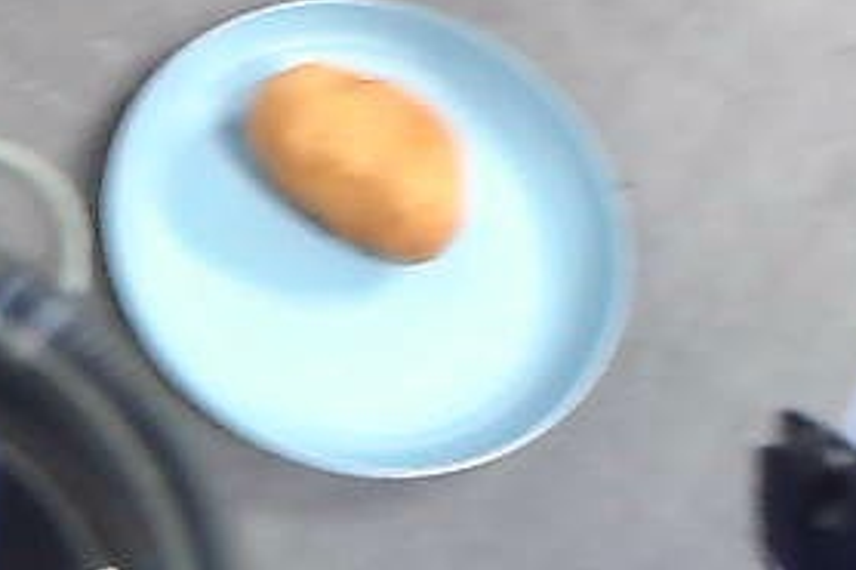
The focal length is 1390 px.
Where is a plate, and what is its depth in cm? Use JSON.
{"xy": [355, 334], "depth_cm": 52.3}
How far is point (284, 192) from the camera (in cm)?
53.8
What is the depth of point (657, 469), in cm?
52.9
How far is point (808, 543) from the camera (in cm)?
10.3
